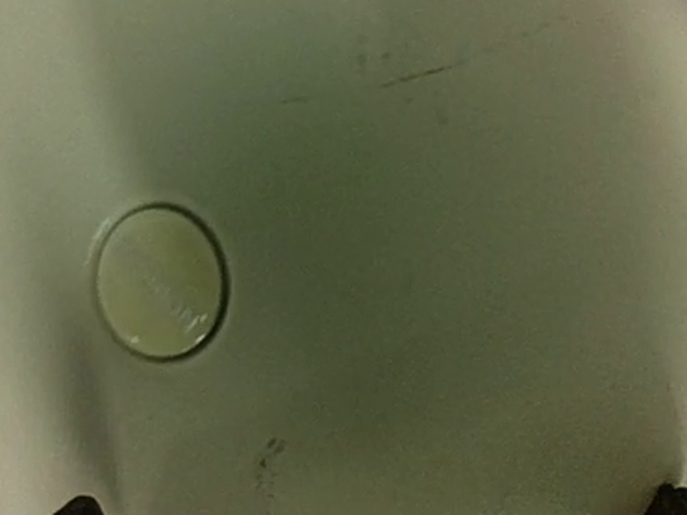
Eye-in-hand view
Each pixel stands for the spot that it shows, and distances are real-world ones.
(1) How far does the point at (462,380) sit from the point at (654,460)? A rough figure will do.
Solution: 4 cm
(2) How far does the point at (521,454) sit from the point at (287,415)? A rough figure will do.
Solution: 4 cm
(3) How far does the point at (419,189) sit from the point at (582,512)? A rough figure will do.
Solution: 6 cm
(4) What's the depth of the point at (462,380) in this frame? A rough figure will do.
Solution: 9 cm
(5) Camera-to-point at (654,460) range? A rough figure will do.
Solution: 9 cm
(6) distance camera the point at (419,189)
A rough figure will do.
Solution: 10 cm
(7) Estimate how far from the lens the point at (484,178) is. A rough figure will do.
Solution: 10 cm
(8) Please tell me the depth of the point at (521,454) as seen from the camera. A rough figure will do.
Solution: 9 cm
